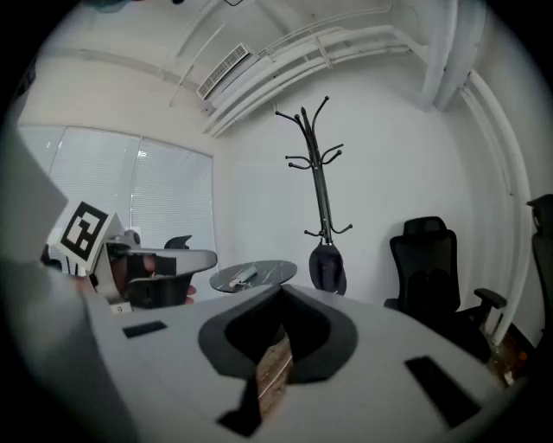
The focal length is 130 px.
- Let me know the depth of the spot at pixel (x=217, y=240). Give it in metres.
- 1.79 metres.
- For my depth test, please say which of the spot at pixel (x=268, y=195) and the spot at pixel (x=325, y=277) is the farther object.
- The spot at pixel (x=268, y=195).
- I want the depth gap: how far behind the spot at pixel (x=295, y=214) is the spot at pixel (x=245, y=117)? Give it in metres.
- 0.55 metres.
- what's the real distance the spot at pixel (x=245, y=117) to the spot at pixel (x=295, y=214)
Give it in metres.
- 1.97 metres.
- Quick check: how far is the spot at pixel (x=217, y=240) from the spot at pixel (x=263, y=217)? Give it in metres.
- 0.82 metres.
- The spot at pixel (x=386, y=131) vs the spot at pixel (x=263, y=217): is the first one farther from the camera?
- No.
